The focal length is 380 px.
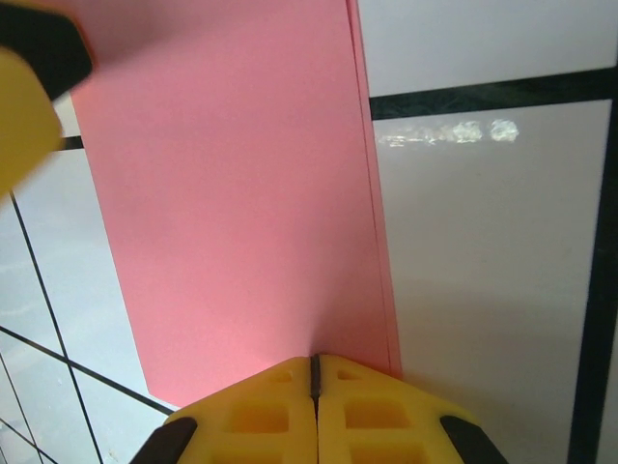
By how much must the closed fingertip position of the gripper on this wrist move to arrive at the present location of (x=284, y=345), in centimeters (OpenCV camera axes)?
(-0.8, -0.6, 0.5)

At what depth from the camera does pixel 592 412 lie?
6.3 cm

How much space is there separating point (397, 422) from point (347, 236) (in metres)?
0.036

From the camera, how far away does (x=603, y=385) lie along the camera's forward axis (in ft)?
0.200

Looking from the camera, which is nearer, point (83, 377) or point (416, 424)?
point (416, 424)

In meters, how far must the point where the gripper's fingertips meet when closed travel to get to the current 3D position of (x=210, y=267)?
0.040

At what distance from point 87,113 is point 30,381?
19.6cm

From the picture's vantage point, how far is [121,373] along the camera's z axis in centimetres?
15.5

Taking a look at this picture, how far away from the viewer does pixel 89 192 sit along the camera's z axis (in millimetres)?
126

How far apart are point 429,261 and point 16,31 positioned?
110 mm

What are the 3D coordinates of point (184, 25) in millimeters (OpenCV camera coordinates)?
(-27, -46, 83)

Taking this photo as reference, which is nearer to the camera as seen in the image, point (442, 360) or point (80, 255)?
point (442, 360)

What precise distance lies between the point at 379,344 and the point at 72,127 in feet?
0.370

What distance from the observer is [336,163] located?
7.4cm

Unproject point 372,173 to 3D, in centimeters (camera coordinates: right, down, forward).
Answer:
(1.2, -1.2, 7.1)

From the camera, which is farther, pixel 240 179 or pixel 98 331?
pixel 98 331

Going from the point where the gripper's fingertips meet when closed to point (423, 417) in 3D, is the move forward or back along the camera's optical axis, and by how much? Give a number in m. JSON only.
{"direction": "back", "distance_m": 0.031}

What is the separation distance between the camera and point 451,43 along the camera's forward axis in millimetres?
58

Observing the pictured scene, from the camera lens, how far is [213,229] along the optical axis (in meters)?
0.099

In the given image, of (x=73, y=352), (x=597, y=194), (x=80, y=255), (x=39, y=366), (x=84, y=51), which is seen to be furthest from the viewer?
(x=39, y=366)

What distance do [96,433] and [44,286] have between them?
8.2 cm

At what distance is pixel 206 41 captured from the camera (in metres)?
0.082

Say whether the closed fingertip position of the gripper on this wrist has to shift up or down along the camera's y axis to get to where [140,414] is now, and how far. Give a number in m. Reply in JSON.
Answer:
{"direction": "down", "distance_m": 0.040}

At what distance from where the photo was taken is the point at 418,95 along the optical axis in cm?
6.2

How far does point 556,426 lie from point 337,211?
0.182 ft

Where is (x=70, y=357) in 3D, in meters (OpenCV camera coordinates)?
(-0.114, 0.058, 0.180)

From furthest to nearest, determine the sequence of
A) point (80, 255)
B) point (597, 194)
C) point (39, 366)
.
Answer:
point (39, 366) > point (80, 255) > point (597, 194)
